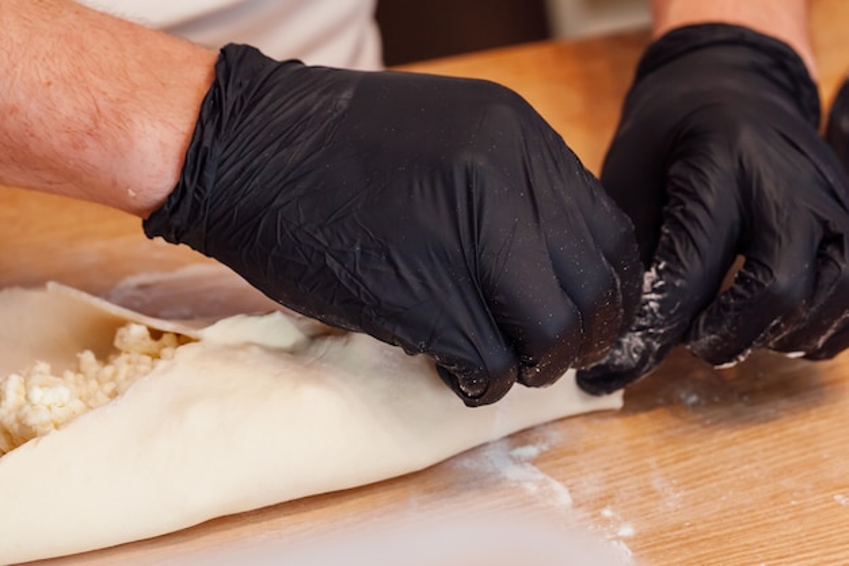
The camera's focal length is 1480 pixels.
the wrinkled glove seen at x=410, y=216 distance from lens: 448mm.
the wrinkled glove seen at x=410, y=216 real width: 82mm.
